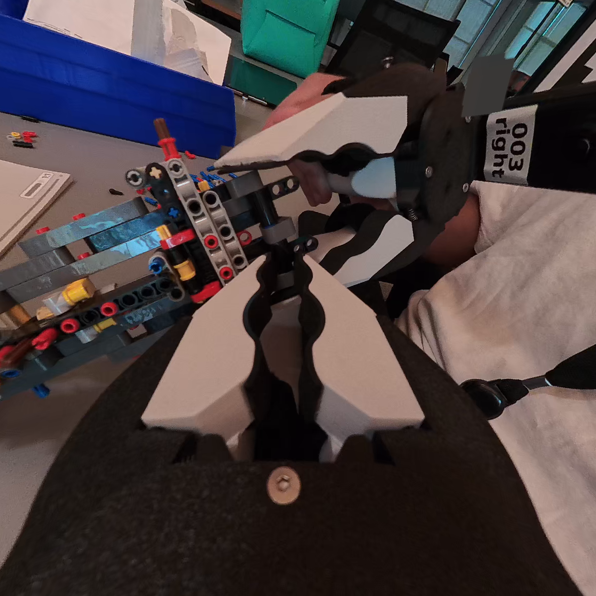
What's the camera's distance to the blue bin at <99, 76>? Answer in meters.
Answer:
0.313 m
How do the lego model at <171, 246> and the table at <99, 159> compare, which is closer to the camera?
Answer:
the lego model
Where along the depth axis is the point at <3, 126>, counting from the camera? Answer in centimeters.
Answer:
30.7 cm
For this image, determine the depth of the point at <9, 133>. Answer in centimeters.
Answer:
30.3 cm
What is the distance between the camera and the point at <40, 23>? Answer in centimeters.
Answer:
34.6 cm
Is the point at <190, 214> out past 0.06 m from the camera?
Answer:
yes
